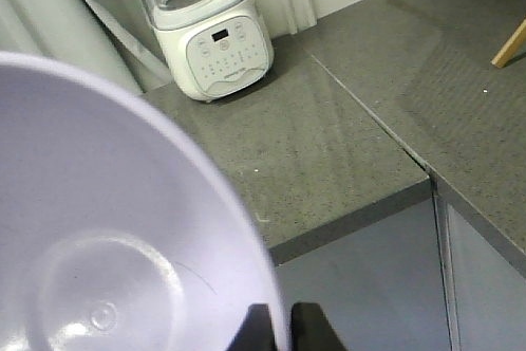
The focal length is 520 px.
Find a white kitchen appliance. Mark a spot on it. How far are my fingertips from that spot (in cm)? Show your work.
Where the fingertips would meet: pixel (286, 340), depth ≈ 12.0 cm
White kitchen appliance: pixel (207, 23), depth ≈ 92.6 cm
Forward = object depth - fingertip depth = 92.6 - 12.0 = 80.6 cm
Right of the fingertips ≈ -13.8 cm
Down from the fingertips ≈ -36.0 cm
Straight-line distance = √(forward² + right² + down²) = √(80.6² + (-13.8)² + (-36.0)²) = 89.3 cm
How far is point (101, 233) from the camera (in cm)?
16.6
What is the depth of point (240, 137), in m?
0.913
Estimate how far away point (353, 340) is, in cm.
89.2
